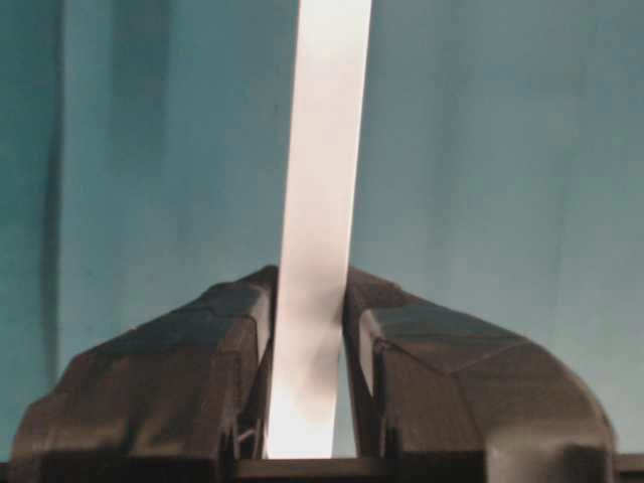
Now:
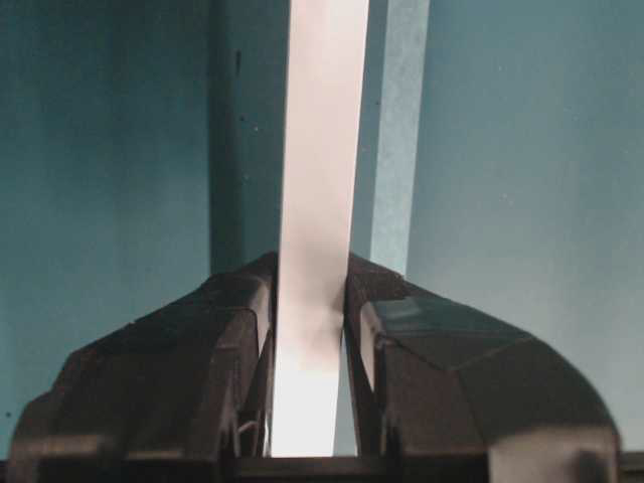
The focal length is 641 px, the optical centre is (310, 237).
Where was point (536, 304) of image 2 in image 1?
[421, 263]
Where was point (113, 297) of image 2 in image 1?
[213, 250]
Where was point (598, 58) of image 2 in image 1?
[444, 147]
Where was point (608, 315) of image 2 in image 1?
[456, 271]
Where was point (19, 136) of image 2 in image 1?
[180, 169]
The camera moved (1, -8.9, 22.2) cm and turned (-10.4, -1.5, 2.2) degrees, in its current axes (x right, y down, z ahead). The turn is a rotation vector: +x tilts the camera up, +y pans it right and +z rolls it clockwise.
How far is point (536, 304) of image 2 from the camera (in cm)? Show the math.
Same point in image 1: (421, 263)
Lens distortion: small
Corrected for the turn = (421, 263) rotated by (10.4, 1.5, -2.2) degrees = (438, 141)
Parallax in y = 141 - 304 = -163 px
Pixels from centre = 141 - 237 = -96 px
Depth = (focal length * move down - pixels from centre * move ahead) / parallax = (641 * (-8.9) - (-96) * 22.2) / (-163) = (-5704.9 - (-2131.2)) / (-163) = -3573.7 / (-163) = 21.9 cm
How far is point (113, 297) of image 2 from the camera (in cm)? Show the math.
Same point in image 1: (213, 250)
Lens distortion: small
Corrected for the turn = (213, 250) rotated by (10.4, 1.5, -2.2) degrees = (227, 136)
Parallax in y = 136 - 297 = -161 px
Pixels from centre = 136 - 237 = -101 px
Depth = (focal length * move down - pixels from centre * move ahead) / parallax = (641 * (-8.9) - (-101) * 22.2) / (-161) = (-5704.9 - (-2242.2)) / (-161) = -3462.7 / (-161) = 21.5 cm
